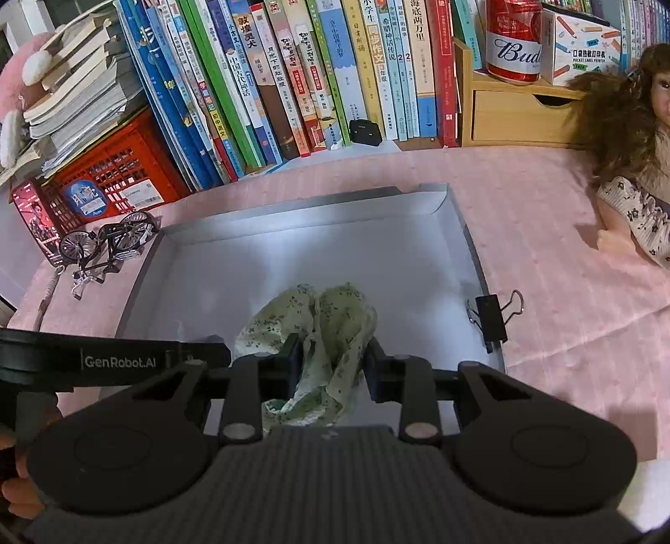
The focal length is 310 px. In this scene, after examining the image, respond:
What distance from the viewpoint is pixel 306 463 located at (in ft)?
0.155

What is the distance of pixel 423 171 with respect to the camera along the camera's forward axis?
324 millimetres

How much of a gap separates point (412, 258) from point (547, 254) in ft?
0.414

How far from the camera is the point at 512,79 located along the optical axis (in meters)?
0.258

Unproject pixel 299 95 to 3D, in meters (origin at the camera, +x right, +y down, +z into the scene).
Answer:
(-0.040, -0.209, 0.339)

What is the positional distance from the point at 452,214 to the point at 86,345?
0.260 meters

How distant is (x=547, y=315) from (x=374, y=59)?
0.317 meters

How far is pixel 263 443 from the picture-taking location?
0.172 feet

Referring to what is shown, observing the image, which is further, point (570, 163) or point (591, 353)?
point (570, 163)

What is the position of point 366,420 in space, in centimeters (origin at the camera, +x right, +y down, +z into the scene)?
(2.2, 9.8, 18.1)

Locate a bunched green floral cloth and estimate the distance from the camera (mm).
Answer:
(323,335), 134 mm

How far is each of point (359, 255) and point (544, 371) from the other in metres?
0.178

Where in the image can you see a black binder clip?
(492, 316)

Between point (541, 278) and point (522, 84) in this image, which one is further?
point (522, 84)

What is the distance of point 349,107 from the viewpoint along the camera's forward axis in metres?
0.356

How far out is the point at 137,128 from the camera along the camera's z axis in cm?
29.1

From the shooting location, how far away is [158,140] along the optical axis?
331mm

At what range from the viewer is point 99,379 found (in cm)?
8.3
